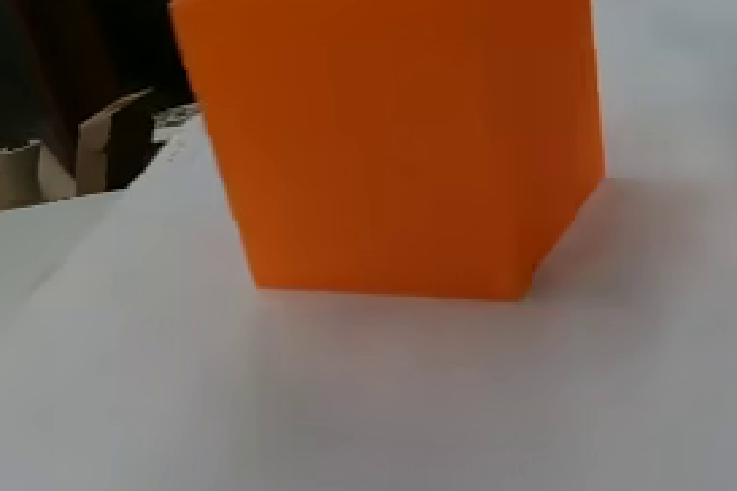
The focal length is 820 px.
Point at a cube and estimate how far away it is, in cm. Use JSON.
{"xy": [403, 125], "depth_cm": 11.0}
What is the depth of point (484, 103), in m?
0.10
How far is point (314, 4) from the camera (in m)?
0.11
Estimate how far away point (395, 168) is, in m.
0.12
